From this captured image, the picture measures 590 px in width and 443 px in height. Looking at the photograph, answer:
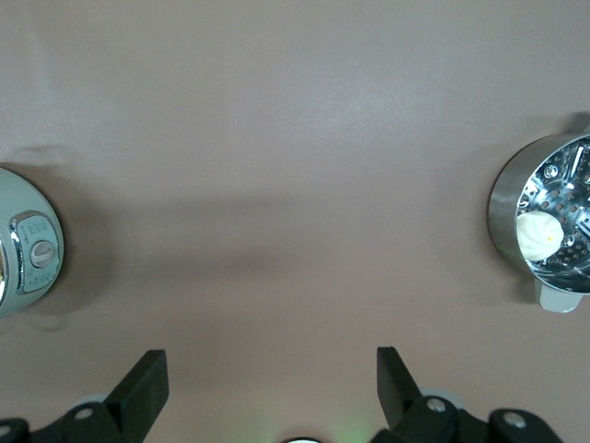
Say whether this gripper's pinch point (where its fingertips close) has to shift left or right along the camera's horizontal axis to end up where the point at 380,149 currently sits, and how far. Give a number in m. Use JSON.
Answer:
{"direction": "right", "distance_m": 0.142}

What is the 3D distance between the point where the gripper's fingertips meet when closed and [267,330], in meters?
0.488

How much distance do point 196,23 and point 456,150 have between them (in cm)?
44.2

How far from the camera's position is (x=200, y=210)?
0.588 metres

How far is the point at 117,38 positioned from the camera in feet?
1.751

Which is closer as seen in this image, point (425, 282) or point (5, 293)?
point (5, 293)

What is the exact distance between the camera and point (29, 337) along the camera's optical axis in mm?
644

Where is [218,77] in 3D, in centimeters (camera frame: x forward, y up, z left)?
(54.4, 22.2, 12.1)

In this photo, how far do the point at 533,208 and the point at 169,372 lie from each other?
2.273ft

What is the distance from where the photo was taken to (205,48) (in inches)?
21.06

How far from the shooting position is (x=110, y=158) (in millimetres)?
573

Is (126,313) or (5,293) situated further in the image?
(126,313)

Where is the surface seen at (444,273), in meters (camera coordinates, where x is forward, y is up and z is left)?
(0.603, -0.086, -0.250)

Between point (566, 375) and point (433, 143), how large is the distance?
0.491 m

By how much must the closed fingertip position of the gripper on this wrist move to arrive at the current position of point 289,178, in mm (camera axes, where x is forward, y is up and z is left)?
(410, 131, 1)

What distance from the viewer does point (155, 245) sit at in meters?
0.603

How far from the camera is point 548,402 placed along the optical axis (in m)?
0.653

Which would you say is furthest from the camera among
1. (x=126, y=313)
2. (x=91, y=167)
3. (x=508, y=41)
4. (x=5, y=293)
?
(x=126, y=313)

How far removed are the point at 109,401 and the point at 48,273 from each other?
53.5 centimetres

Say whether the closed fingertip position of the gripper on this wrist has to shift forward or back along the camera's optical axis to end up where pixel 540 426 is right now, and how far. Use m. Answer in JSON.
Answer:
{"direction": "back", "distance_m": 0.070}

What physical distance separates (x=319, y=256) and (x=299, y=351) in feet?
0.596

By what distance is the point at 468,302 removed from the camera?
2.012ft

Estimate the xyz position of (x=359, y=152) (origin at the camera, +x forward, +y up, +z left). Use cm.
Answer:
(56.3, 11.1, -9.9)

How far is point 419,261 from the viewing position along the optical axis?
23.61 inches

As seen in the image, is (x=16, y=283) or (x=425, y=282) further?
(x=425, y=282)

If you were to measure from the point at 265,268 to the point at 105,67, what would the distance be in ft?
1.319

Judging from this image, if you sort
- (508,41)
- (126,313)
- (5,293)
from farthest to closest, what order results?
(126,313) > (508,41) > (5,293)
